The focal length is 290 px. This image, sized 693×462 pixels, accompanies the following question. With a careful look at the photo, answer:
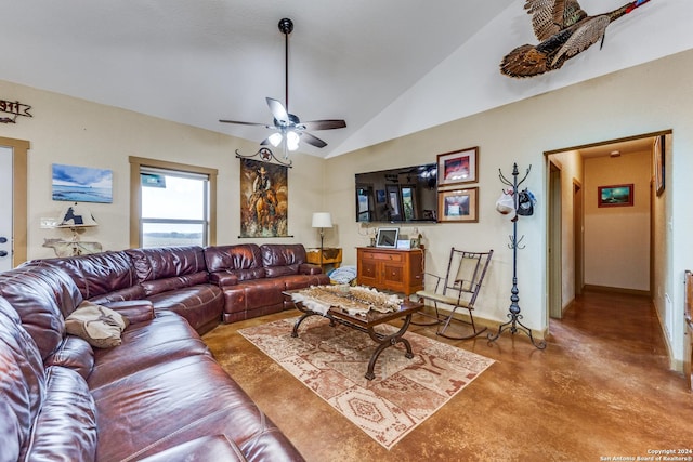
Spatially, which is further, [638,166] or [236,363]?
[638,166]

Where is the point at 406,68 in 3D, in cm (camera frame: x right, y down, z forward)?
(84, -226, 397)

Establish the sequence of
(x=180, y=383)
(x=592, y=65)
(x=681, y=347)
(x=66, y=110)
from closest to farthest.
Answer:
(x=180, y=383) < (x=681, y=347) < (x=592, y=65) < (x=66, y=110)

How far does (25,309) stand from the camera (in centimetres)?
140

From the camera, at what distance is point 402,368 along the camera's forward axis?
8.07 feet

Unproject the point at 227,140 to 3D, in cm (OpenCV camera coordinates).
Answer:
(-200, -154, 482)

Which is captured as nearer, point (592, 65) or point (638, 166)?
point (592, 65)

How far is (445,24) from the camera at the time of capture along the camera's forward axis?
3.39 m

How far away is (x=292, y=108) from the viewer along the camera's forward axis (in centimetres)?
442

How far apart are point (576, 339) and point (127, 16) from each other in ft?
18.6

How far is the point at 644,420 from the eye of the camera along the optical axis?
181cm

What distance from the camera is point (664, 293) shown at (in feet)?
9.95

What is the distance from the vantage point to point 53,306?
166 centimetres

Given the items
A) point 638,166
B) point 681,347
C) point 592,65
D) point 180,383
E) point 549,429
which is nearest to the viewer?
point 180,383

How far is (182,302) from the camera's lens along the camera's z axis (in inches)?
118

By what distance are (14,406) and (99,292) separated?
8.75 feet

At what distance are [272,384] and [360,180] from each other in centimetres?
370

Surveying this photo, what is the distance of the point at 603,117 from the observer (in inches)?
109

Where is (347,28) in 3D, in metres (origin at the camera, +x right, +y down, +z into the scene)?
(0.01, -2.30, 3.23)

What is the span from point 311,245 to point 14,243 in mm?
4050

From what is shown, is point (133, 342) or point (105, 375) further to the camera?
point (133, 342)

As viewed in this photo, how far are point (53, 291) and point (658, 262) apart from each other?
638 centimetres

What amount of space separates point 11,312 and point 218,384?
3.06ft
